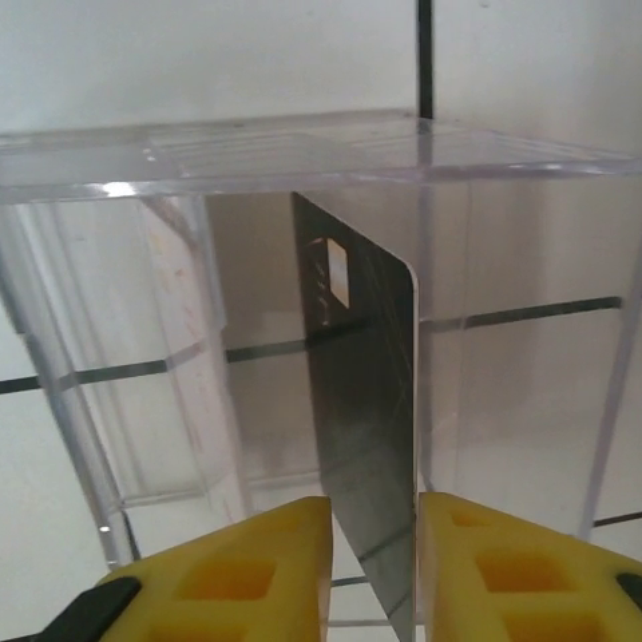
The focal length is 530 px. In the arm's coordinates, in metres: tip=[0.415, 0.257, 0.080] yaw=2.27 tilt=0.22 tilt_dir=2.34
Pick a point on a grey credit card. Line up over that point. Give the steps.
Grey credit card: pixel (359, 294)
Where the gripper would land: (328, 371)
Error right in the picture ≈ 0.001 m
Error up in the picture ≈ 0.037 m
Picture right, in the arm's axes = (cos(yaw), sin(yaw)) = (cos(2.27), sin(2.27)) = (-0.644, 0.765)
Picture up, in the arm's axes = (-sin(yaw), cos(yaw)) = (-0.765, -0.644)
Move = error right × picture right + error up × picture up = 0.001 × (-0.644, 0.765) + 0.037 × (-0.765, -0.644) = (-0.029, -0.023) m
Goal = tip + move = (0.415, 0.257) + (-0.029, -0.023) = (0.386, 0.234) m
Length of the move = √((-0.029)² + (-0.023)²) = 0.037 m
Lined up before moving (within 0.02 m)? 0.037 ≥ 0.02, so no
